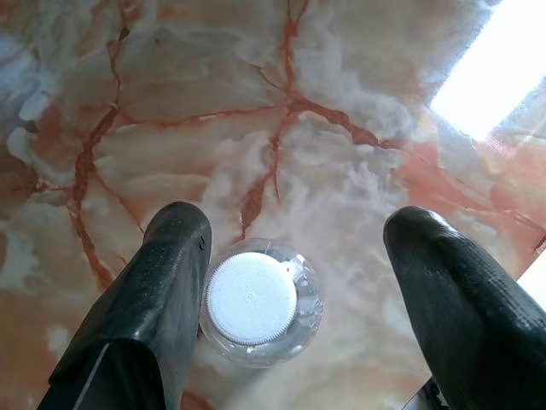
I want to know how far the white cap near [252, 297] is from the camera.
That's 4.1 inches.
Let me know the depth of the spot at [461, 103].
Its depth is about 10.9 inches.
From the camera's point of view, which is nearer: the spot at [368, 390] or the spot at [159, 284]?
The spot at [159, 284] is nearer.
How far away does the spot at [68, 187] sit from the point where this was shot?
Approximately 10.6 inches.
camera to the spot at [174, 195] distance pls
The camera is 10.4 inches from the spot at [174, 195].
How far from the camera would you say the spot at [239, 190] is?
It's 10.4 inches away.
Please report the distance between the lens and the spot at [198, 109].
It's roughly 11.2 inches from the lens.
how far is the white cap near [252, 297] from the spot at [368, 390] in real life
Estimated: 6.4 inches.
